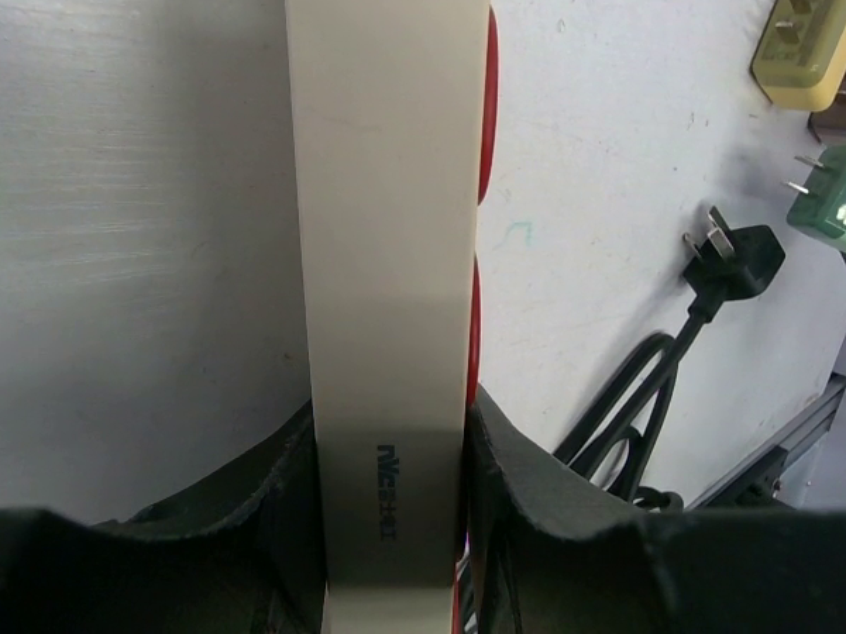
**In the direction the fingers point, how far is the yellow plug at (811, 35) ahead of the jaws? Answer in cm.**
16 centimetres

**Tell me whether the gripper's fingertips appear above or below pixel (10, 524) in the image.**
above

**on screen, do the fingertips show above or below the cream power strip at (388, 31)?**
below

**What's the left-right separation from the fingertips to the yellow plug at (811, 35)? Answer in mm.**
right 169 millimetres

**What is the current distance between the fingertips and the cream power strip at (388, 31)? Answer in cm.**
10 centimetres

